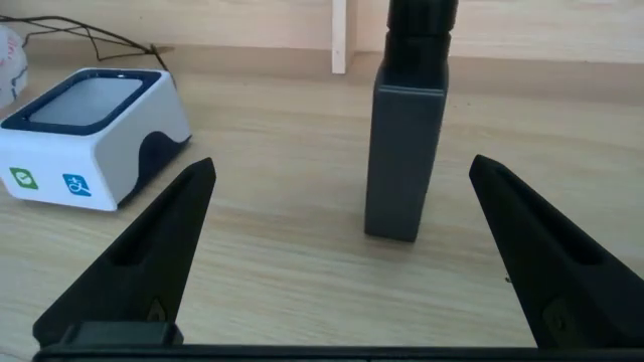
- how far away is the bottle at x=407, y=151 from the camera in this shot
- Somewhere near 17.3 centimetres.
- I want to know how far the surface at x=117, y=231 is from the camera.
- It's about 23.0 centimetres away.
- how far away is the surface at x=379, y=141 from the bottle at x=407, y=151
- Roughly 1.5 centimetres in a straight line.
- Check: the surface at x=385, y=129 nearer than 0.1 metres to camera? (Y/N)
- N.
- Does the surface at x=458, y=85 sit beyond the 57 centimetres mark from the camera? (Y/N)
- N.
